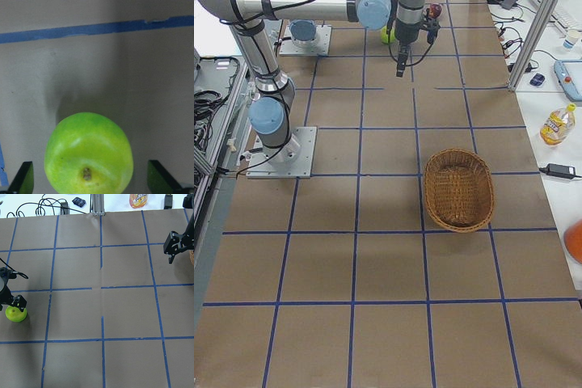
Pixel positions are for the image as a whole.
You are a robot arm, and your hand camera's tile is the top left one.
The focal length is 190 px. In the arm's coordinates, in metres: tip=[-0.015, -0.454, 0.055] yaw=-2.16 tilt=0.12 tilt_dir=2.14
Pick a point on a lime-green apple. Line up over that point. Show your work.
Lime-green apple: pixel (89, 155)
Going straight down, the gripper lands at: (89, 165)
Offset right in the picture ≈ 0.000 m
Offset up in the picture ≈ 0.011 m
Picture right, in the arm's axes = (cos(yaw), sin(yaw)) = (cos(-2.16), sin(-2.16)) = (-0.556, -0.831)
Picture up, in the arm's axes = (-sin(yaw), cos(yaw)) = (0.831, -0.556)
Move = offset right · picture right + offset up · picture up = 0.000 · (-0.556, -0.831) + 0.011 · (0.831, -0.556) = (0.009, -0.006) m
New position = tip + move = (-0.015, -0.454) + (0.009, -0.006) = (-0.006, -0.460) m
Distance to move = √(0.009² + (-0.006)²) = 0.011 m
Lined up to begin with (within 0.02 m)? 0.011 < 0.02, so yes
